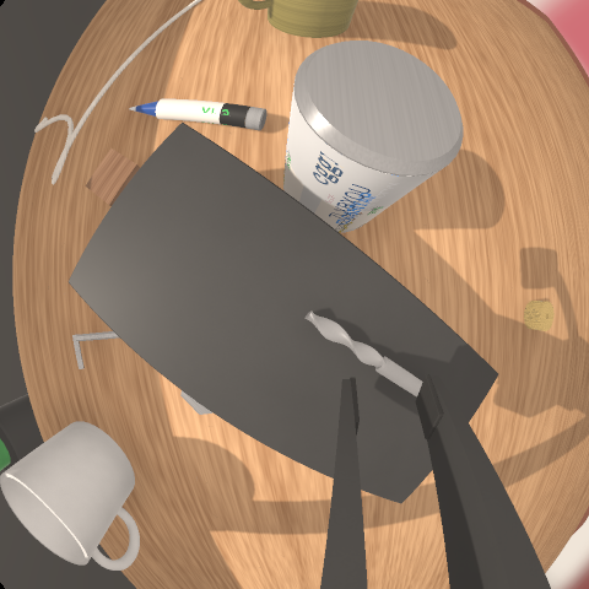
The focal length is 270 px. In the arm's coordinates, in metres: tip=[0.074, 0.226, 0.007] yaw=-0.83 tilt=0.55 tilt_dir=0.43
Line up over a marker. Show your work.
Marker: at (206, 112)
Where the gripper would land: (368, 374)
Gap right in the image: about -0.100 m
Gap up in the image: about 0.170 m
Image right, in the arm's axes = (cos(yaw), sin(yaw)) = (cos(-0.83), sin(-0.83)) = (0.675, -0.738)
Image up, in the arm's axes = (-sin(yaw), cos(yaw)) = (0.738, 0.675)
Move = gap right * image right + gap up * image up = -0.100 * (0.675, -0.738) + 0.170 * (0.738, 0.675) = (0.058, 0.189) m
Goal = tip + move = (0.074, 0.226) + (0.058, 0.189) = (0.132, 0.415) m
Length of the move = sqrt(0.058^2 + 0.189^2) = 0.198 m
Lined up to begin with (within 0.02 m)? 0.198 >= 0.02, so no
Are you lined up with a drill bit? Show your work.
Drill bit: at (367, 354)
Where the gripper would land: (368, 374)
Gap right in the image: about -0.003 m
Gap up in the image: about 0.011 m
Image right, in the arm's axes = (cos(yaw), sin(yaw)) = (cos(-0.83), sin(-0.83)) = (0.675, -0.738)
Image up, in the arm's axes = (-sin(yaw), cos(yaw)) = (0.738, 0.675)
Move = gap right * image right + gap up * image up = -0.003 * (0.675, -0.738) + 0.011 * (0.738, 0.675) = (0.006, 0.010) m
Goal = tip + move = (0.074, 0.226) + (0.006, 0.010) = (0.080, 0.236) m
Length of the move = sqrt(0.006^2 + 0.010^2) = 0.012 m
Lined up (within 0.02 m)? 0.012 < 0.02, so yes
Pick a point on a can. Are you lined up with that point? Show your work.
Can: at (366, 130)
Where the gripper would land: (368, 374)
Gap right in the image: about -0.013 m
Gap up in the image: about 0.093 m
Image right, in the arm's axes = (cos(yaw), sin(yaw)) = (cos(-0.83), sin(-0.83)) = (0.675, -0.738)
Image up, in the arm's axes = (-sin(yaw), cos(yaw)) = (0.738, 0.675)
Move = gap right * image right + gap up * image up = -0.013 * (0.675, -0.738) + 0.093 * (0.738, 0.675) = (0.060, 0.072) m
Goal = tip + move = (0.074, 0.226) + (0.060, 0.072) = (0.134, 0.298) m
Length of the move = sqrt(0.060^2 + 0.072^2) = 0.094 m
Lined up (within 0.02 m)? 0.094 >= 0.02, so no
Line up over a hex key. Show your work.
Hex key: at (88, 338)
Where the gripper would land: (368, 374)
Gap right in the image: about -0.195 m
Gap up in the image: about 0.001 m
Image right, in the arm's axes = (cos(yaw), sin(yaw)) = (cos(-0.83), sin(-0.83)) = (0.675, -0.738)
Image up, in the arm's axes = (-sin(yaw), cos(yaw)) = (0.738, 0.675)
Move = gap right * image right + gap up * image up = -0.195 * (0.675, -0.738) + 0.001 * (0.738, 0.675) = (-0.131, 0.145) m
Goal = tip + move = (0.074, 0.226) + (-0.131, 0.145) = (-0.057, 0.371) m
Length of the move = sqrt((-0.131)^2 + 0.145^2) = 0.195 m
Lined up to begin with (within 0.02 m)? 0.195 >= 0.02, so no
